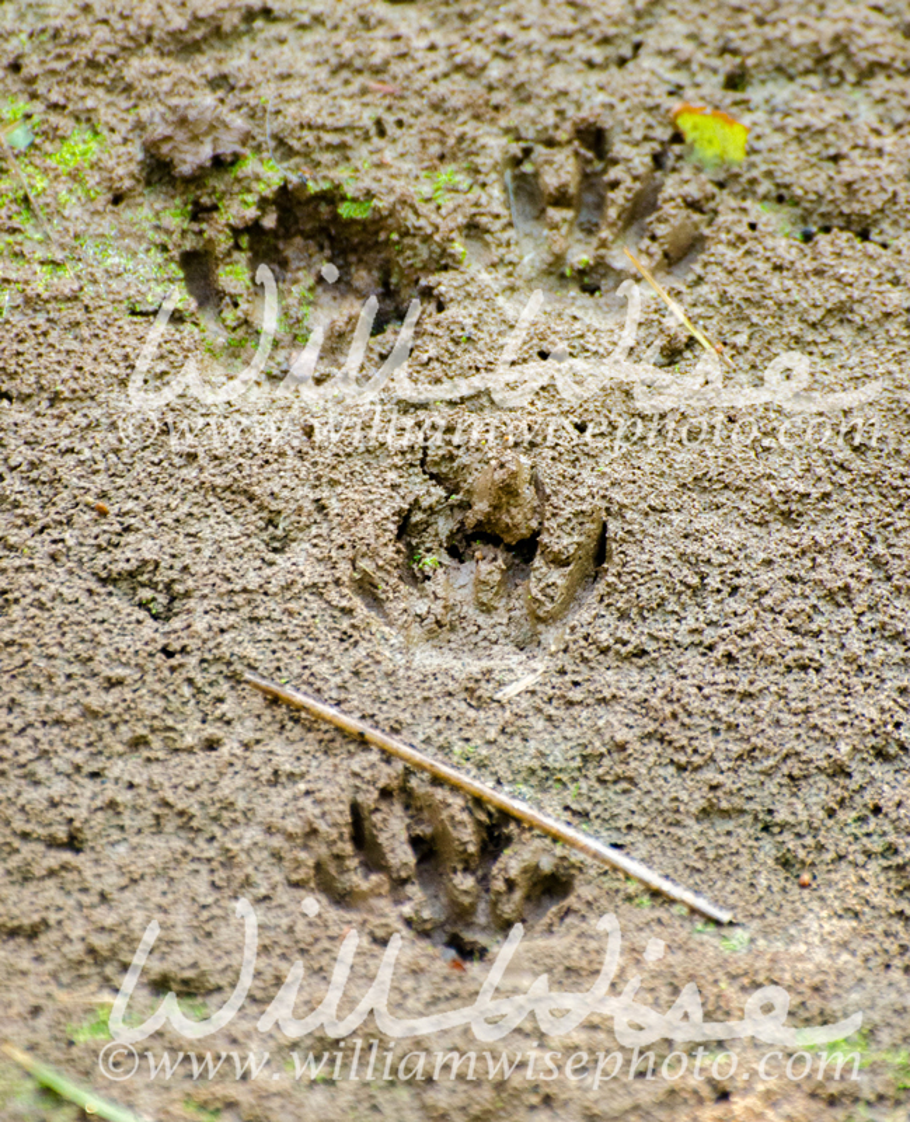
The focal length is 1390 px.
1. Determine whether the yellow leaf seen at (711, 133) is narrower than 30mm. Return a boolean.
true
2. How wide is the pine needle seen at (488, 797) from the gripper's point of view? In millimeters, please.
3
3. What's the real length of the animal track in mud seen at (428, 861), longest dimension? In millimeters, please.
66
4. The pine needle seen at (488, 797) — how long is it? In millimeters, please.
125
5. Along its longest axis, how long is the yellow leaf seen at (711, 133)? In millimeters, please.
25
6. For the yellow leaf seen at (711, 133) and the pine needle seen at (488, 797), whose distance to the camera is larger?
yellow leaf
